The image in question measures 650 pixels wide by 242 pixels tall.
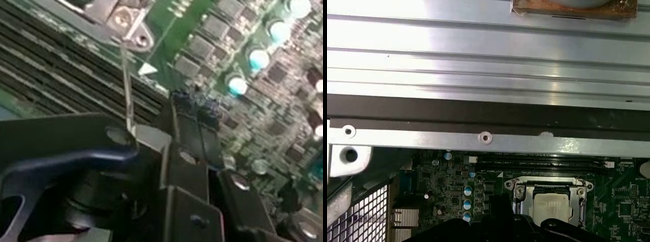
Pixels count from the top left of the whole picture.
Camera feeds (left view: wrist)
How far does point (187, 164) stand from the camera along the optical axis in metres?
0.116

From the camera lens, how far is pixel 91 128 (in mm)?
109

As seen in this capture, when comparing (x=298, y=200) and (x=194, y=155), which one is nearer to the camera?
(x=194, y=155)

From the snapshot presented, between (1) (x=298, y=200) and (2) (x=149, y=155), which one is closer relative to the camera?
(2) (x=149, y=155)

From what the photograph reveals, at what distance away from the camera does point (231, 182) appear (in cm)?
12.1

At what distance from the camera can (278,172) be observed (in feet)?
0.782

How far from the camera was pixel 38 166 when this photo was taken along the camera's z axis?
9.1 centimetres

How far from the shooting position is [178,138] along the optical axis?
0.130 meters

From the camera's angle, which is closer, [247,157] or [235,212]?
[235,212]

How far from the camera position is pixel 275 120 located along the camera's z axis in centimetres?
22.6

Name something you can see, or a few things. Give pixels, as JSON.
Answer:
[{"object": "thin wire locking lever", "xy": [127, 73]}]

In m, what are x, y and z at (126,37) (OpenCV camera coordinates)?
(-0.015, -0.035, 0.207)

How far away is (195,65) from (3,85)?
3.47 inches

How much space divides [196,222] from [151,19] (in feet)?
0.432

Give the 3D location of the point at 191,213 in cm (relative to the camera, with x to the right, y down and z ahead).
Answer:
(0.6, 1.8, 9.2)

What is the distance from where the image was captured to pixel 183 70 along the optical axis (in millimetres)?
209

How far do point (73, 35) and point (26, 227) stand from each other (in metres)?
0.126
